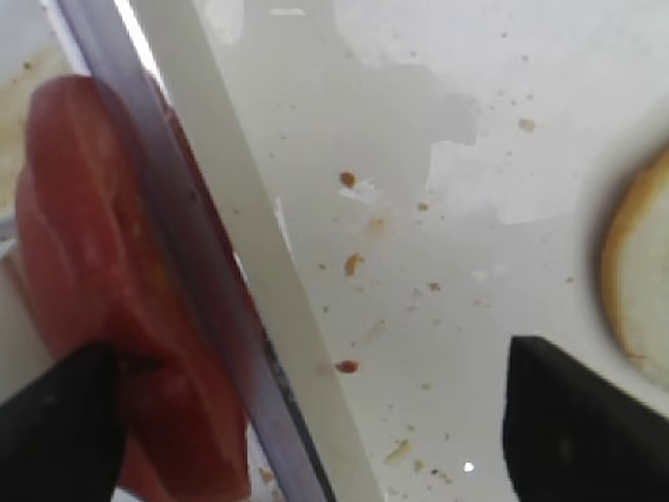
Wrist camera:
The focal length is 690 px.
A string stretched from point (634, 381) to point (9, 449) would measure seventeen centimetres.
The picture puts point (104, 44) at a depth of sixteen centimetres.
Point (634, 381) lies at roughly twenty centimetres from the camera.
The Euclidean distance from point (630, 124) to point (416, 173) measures five centimetres.
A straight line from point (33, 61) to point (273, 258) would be seven centimetres long.
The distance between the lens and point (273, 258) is eighteen centimetres.
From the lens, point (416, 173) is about seventeen centimetres away.
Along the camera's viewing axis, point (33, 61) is sixteen centimetres out.
